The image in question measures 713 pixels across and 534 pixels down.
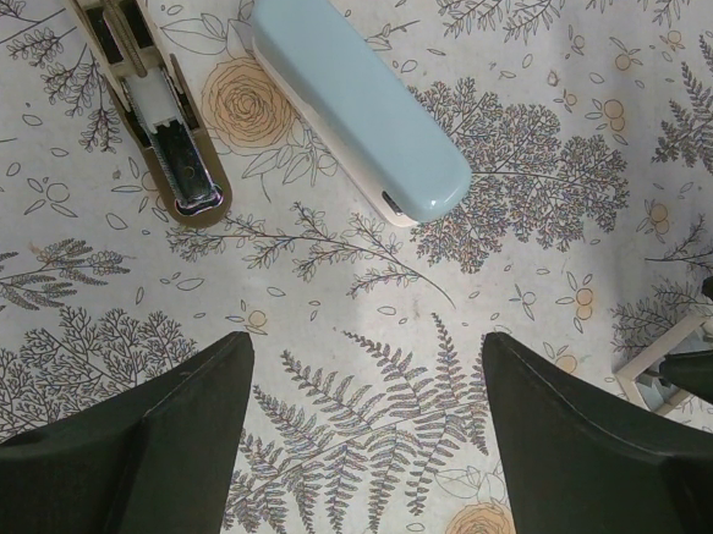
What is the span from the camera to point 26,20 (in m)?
0.208

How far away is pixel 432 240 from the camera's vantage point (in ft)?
0.808

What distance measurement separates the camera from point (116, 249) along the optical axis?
0.723 ft

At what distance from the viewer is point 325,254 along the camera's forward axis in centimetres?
23.7

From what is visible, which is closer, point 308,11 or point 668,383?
point 308,11

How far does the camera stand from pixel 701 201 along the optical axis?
274mm

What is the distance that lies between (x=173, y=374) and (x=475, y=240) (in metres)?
0.174

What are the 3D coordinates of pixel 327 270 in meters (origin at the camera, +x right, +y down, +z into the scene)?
(-0.013, 0.002, 0.238)

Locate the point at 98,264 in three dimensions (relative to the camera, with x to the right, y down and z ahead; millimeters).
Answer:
(-106, -1, 219)

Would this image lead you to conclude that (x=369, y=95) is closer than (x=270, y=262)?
Yes

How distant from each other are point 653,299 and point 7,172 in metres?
0.307

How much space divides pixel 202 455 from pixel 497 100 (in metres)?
0.208

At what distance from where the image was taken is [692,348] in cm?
27.9

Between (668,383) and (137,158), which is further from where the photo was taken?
(668,383)

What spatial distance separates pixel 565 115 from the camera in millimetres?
255

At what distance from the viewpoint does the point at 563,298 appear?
26.2 cm

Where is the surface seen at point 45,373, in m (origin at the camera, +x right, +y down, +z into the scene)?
(-0.127, 0.044, 0.218)

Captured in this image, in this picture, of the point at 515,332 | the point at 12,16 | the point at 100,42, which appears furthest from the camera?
the point at 515,332

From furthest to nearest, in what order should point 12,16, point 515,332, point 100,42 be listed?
point 515,332, point 12,16, point 100,42

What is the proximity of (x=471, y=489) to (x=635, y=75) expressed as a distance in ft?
0.741

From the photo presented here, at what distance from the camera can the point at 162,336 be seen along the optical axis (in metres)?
0.226

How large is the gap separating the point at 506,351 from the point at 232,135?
15.5 cm

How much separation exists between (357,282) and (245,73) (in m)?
0.103
